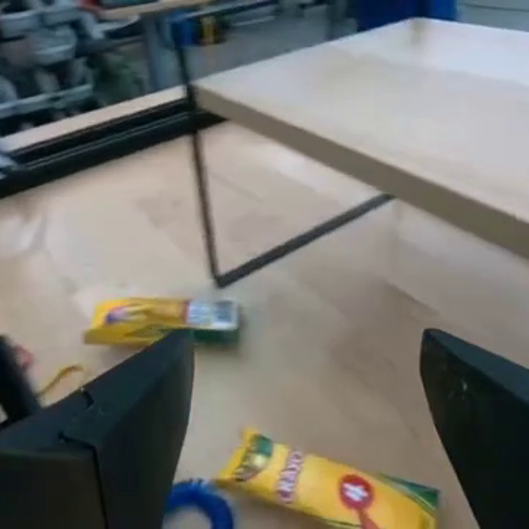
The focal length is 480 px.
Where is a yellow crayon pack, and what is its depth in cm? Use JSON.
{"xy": [134, 321], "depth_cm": 29.6}
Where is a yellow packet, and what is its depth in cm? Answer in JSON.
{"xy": [353, 498], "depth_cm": 20.0}
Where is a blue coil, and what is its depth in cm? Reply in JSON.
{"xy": [193, 494], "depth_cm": 22.5}
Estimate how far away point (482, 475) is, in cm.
8.2
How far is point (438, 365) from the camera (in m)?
0.097
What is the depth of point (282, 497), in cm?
20.3
